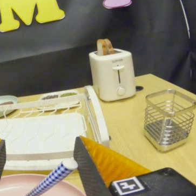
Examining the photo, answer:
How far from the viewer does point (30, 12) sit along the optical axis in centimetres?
72.9

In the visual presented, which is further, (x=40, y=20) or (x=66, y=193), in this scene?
(x=40, y=20)

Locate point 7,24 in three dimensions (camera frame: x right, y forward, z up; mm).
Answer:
(-440, 718, 431)

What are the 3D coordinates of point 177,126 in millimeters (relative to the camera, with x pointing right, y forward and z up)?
(168, 325, -70)

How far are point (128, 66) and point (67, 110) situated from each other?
26.0cm

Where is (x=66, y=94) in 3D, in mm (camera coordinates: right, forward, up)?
(-140, 759, 19)

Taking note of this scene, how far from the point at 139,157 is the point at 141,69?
2.453 feet

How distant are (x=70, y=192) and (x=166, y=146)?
0.672ft

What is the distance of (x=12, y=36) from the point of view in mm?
746

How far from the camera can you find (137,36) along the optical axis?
0.903 metres

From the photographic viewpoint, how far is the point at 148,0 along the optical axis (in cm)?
83.1

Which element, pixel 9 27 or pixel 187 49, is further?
pixel 187 49

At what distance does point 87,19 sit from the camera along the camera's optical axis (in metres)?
0.807

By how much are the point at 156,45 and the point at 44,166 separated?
0.917 meters

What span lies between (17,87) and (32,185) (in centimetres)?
71.5

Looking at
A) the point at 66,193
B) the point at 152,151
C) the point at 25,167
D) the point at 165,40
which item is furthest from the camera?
the point at 165,40

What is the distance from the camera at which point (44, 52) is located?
81.4 centimetres

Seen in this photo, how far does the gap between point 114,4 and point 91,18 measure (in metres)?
0.165

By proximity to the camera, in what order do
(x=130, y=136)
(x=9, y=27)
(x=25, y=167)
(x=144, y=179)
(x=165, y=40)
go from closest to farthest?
(x=144, y=179), (x=25, y=167), (x=130, y=136), (x=9, y=27), (x=165, y=40)

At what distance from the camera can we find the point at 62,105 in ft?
1.932

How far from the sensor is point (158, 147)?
331 mm

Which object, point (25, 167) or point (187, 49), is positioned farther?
point (187, 49)

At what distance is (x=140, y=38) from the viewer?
2.980ft
